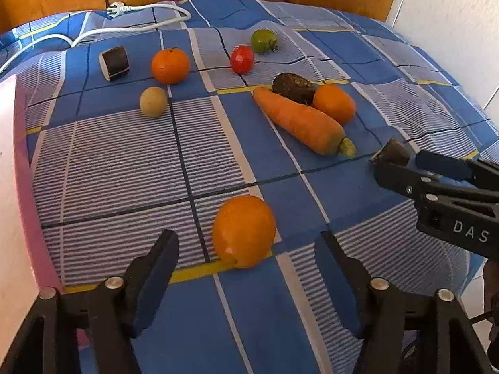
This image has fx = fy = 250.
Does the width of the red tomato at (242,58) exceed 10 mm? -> Yes.
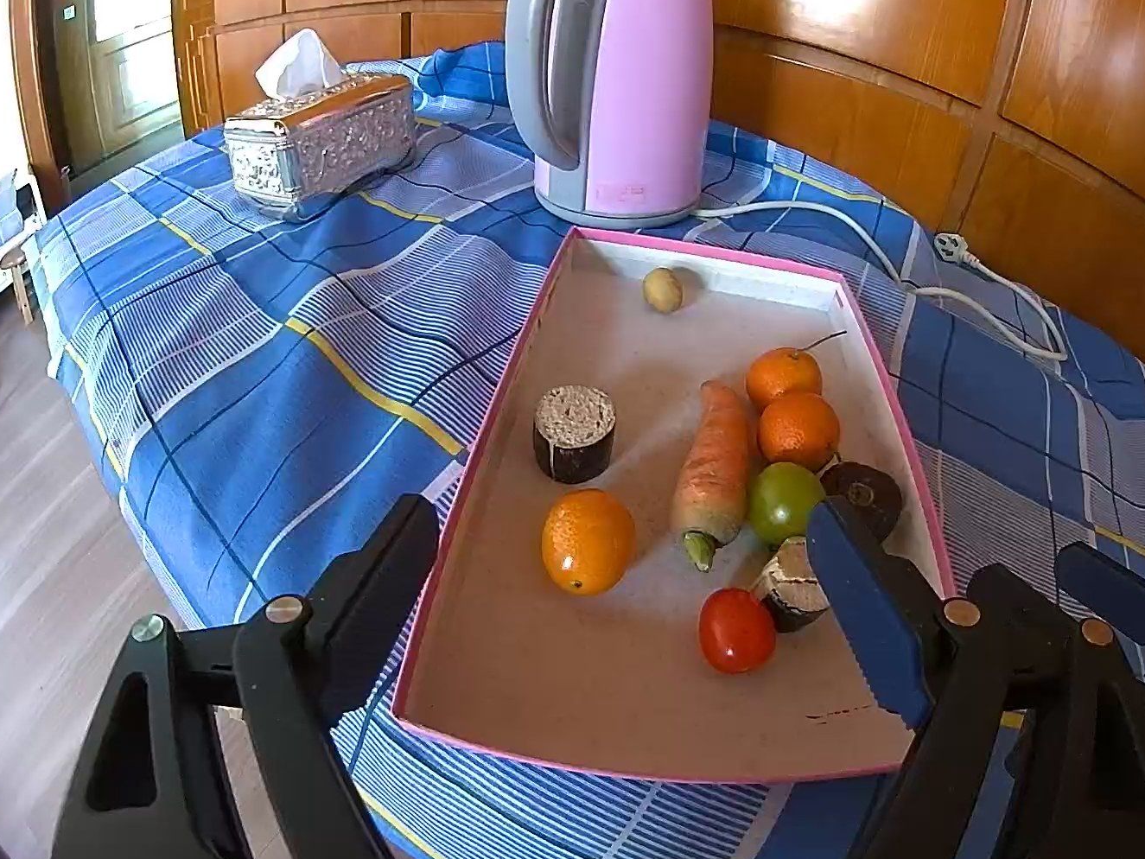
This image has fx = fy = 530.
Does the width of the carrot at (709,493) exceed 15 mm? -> Yes.
